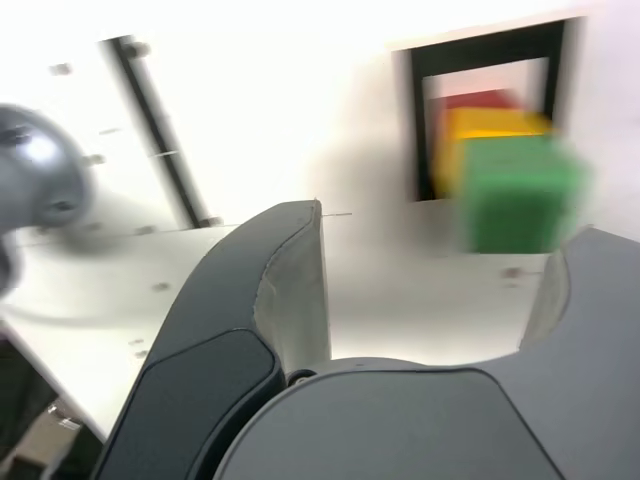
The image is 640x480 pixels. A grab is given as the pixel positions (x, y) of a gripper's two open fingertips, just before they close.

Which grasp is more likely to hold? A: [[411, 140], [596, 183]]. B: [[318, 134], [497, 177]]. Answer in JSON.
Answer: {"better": "A", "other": "finger_hits_object"}

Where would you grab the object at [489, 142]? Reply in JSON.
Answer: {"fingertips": [[475, 262], [541, 87]]}

